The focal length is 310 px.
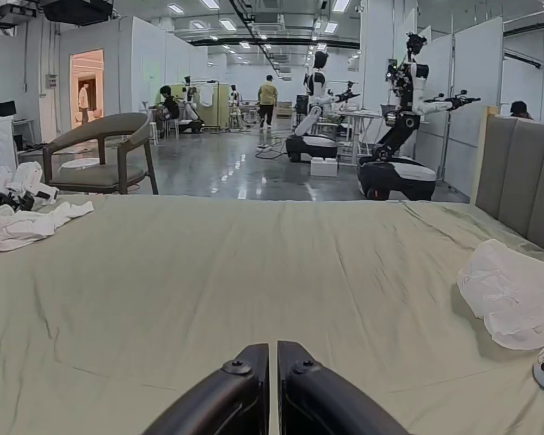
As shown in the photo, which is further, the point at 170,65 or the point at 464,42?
the point at 170,65

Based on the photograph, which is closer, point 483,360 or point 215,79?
point 483,360

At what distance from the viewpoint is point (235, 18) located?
6973 mm

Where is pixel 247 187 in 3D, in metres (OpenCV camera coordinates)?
(-0.251, -0.312, 3.175)

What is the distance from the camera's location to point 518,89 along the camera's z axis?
6.338m

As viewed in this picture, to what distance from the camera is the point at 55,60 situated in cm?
590.0

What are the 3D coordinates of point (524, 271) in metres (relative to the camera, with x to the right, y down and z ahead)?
(0.469, 0.102, 0.445)

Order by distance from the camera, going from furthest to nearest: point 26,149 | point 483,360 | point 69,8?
point 26,149 > point 69,8 > point 483,360

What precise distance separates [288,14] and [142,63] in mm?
3911

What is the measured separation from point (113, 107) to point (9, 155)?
4.988m

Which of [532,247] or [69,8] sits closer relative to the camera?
[532,247]

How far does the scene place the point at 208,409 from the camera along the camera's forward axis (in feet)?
0.211

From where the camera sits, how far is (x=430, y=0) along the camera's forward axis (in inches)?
225.83

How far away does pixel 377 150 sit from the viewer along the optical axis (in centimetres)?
261.7

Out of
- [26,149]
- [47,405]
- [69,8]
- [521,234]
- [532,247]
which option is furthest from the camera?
[26,149]

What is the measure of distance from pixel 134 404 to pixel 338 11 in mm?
7893

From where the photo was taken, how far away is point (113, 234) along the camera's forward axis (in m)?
0.753

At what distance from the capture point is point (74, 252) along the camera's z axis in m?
0.645

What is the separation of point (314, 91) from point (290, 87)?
347.5 centimetres

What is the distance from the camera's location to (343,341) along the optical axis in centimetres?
42.4

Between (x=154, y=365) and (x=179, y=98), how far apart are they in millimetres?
7249

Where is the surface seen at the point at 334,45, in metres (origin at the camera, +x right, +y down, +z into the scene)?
(1.505, -4.178, 6.681)

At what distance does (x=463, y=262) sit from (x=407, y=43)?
2475 millimetres
